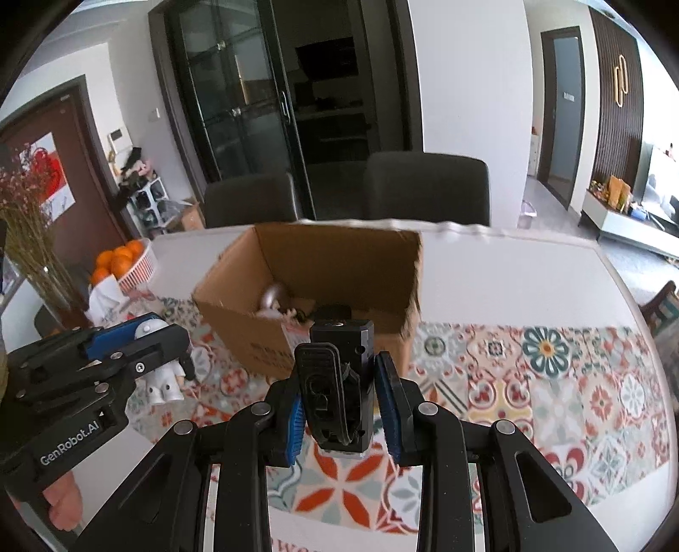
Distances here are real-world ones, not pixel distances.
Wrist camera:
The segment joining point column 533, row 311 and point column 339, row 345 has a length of 39.9 cm.
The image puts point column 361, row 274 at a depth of 34.3 cm.
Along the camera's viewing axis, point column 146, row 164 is 142.5 cm out.
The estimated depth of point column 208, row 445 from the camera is 6.3 cm.
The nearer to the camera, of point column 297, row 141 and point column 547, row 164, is point column 297, row 141.
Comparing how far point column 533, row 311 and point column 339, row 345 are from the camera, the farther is point column 533, row 311.
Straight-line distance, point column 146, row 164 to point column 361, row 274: 213.8 cm.
